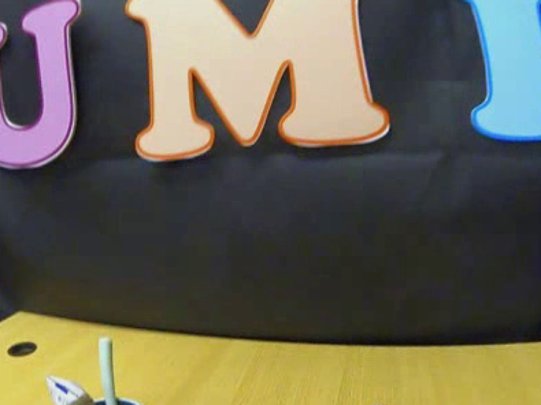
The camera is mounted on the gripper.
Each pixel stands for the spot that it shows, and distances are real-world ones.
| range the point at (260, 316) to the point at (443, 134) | 0.407 meters |
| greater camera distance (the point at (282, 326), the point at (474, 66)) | the point at (282, 326) |
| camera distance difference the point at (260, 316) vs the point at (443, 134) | 0.087 meters |
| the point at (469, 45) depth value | 0.546 meters |
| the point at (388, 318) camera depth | 0.626 meters |
